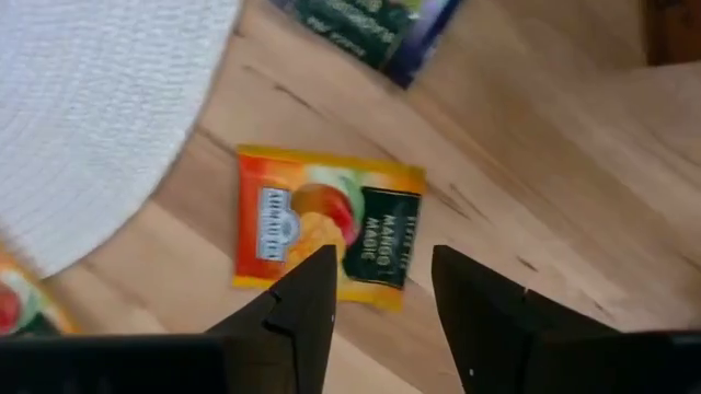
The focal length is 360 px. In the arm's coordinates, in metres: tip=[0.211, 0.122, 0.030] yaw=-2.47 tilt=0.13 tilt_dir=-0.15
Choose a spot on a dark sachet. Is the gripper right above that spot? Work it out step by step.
Dark sachet: at (372, 31)
Spot straight below the gripper: (390, 217)
Offset right in the picture ≈ -0.009 m
Offset up in the picture ≈ 0.071 m
Picture right, in the arm's axes = (cos(yaw), sin(yaw)) = (cos(-2.47), sin(-2.47)) = (-0.783, -0.622)
Picture up, in the arm's axes = (-sin(yaw), cos(yaw)) = (0.622, -0.783)
Move = offset right · picture right + offset up · picture up = -0.009 · (-0.783, -0.622) + 0.071 · (0.622, -0.783) = (0.051, -0.050) m
Target = tip + move = (0.211, 0.122) + (0.051, -0.050) = (0.262, 0.072) m
Length of the move = √(0.051² + (-0.050)²) = 0.071 m
Lined up (within 0.02 m)? 0.071 ≥ 0.02, so no
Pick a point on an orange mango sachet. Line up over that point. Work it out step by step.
Orange mango sachet: at (326, 228)
Spot straight below the gripper: (390, 217)
Offset right in the picture ≈ -0.026 m
Offset up in the picture ≈ -0.006 m
Picture right, in the arm's axes = (cos(yaw), sin(yaw)) = (cos(-2.47), sin(-2.47)) = (-0.783, -0.622)
Picture up, in the arm's axes = (-sin(yaw), cos(yaw)) = (0.622, -0.783)
Move = offset right · picture right + offset up · picture up = -0.026 · (-0.783, -0.622) + (-0.006) · (0.622, -0.783) = (0.017, 0.021) m
Target = tip + move = (0.211, 0.122) + (0.017, 0.021) = (0.228, 0.143) m
Length of the move = √(0.017² + 0.021²) = 0.027 m
Lined up to begin with (within 0.02 m)? 0.027 ≥ 0.02, so no
